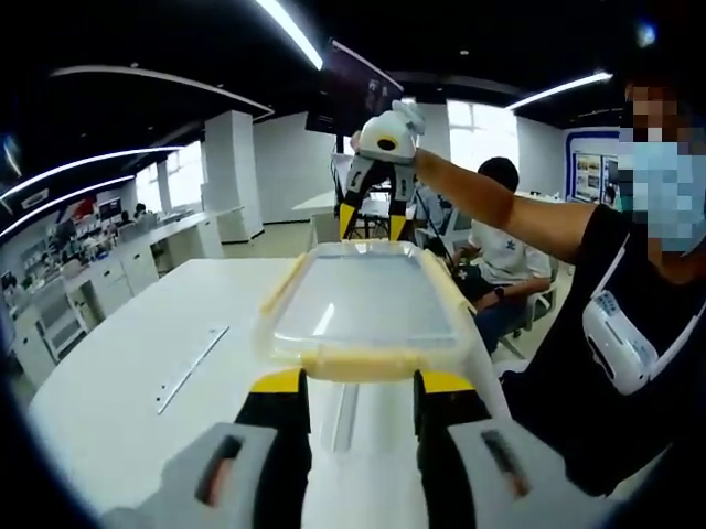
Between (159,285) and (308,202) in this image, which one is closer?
(159,285)

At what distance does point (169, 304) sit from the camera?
1.886ft

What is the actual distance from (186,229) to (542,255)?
10.401 ft

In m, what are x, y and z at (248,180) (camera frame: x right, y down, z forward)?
(-2.106, -1.598, 3.904)

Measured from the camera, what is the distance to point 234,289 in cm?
67.3

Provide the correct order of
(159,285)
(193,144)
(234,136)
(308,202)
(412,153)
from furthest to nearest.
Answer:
(193,144), (234,136), (308,202), (159,285), (412,153)

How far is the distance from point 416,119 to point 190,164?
620.7cm

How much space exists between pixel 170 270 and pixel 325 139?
12.335 feet

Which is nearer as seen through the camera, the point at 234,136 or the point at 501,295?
the point at 501,295

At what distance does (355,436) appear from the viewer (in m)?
0.253

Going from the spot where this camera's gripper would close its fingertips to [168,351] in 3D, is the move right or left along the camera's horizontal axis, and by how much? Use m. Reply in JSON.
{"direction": "left", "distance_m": 0.447}

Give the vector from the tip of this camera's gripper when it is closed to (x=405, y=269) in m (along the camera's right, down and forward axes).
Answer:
(0.053, -0.044, 0.124)

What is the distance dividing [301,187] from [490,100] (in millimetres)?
4486

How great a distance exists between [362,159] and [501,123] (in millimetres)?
5388

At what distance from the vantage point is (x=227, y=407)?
28.2 centimetres

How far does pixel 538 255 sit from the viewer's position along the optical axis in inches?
31.46

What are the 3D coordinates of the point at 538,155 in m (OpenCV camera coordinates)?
(4.097, -2.454, 3.685)

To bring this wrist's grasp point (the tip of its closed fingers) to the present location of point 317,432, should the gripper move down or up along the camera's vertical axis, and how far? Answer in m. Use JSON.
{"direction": "down", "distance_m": 0.185}

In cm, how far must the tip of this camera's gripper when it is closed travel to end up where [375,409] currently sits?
23.9

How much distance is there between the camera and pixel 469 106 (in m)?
3.661

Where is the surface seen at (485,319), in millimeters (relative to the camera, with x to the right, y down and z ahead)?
(536, 234, 860)

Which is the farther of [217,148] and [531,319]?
[217,148]

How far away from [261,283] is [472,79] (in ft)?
14.192

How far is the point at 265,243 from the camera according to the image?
3.812 metres

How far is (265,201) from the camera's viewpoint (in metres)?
4.817

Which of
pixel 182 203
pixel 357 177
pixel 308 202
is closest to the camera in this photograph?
pixel 357 177

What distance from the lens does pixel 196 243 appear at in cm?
244.0
